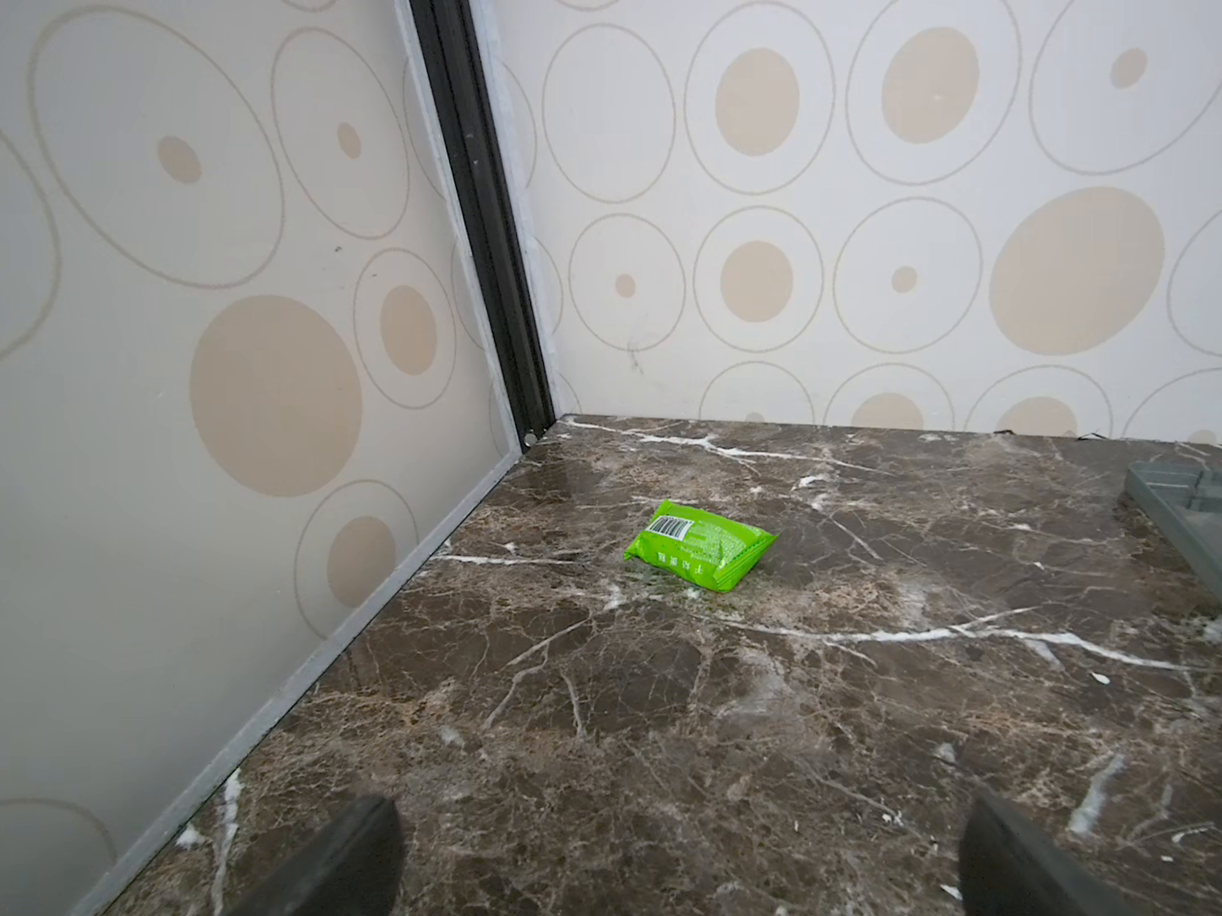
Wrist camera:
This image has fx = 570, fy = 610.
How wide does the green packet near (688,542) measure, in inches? 1.5 inches
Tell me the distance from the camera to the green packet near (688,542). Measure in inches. 12.4 inches
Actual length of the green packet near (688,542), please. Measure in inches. 2.6 inches
